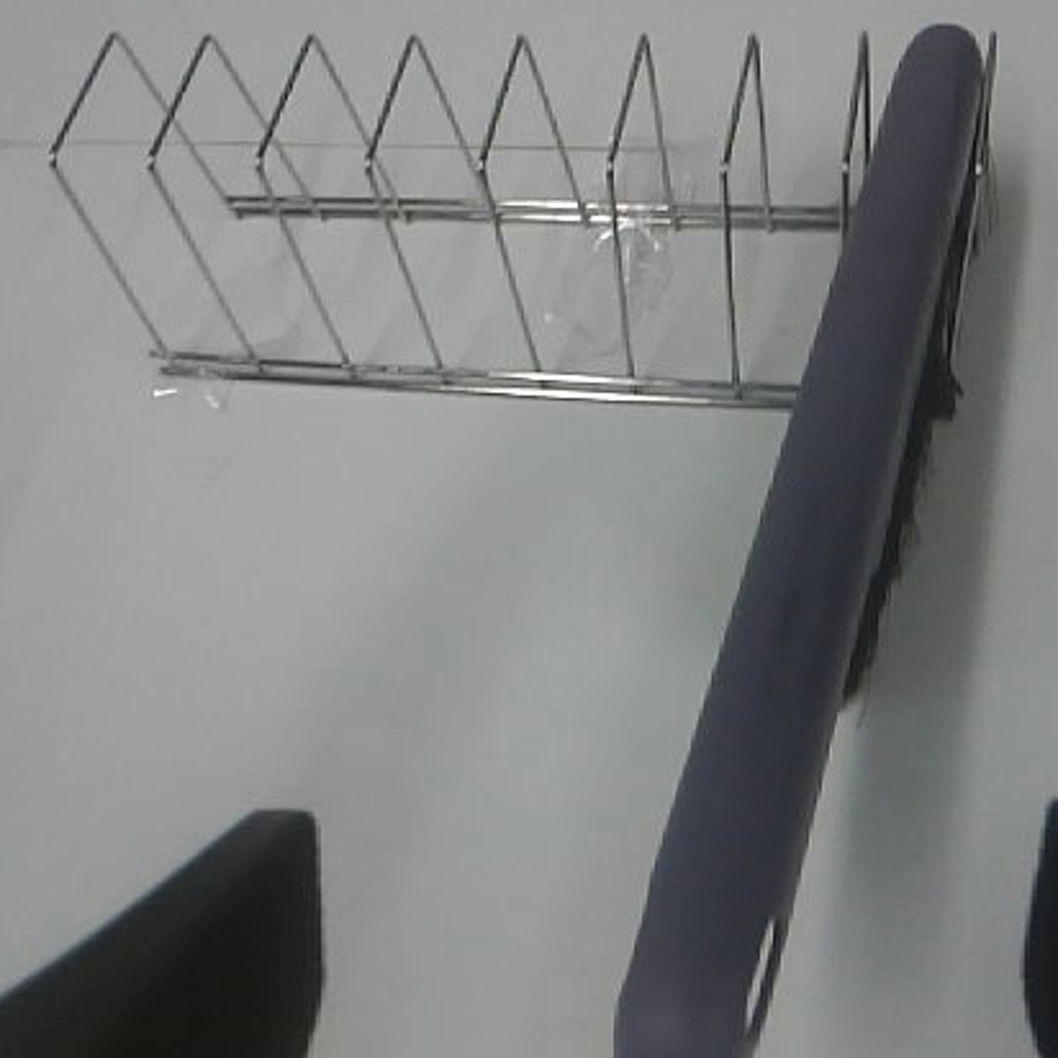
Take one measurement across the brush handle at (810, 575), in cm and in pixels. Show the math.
Real span ≈ 2.8 cm
Opposite edges: (747, 559), (864, 590)
Span in pixels = √((864 - 747)² + (590 - 559)²) = 121 px
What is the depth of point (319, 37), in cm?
57.4
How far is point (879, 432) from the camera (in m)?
0.318
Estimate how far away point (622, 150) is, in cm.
52.9
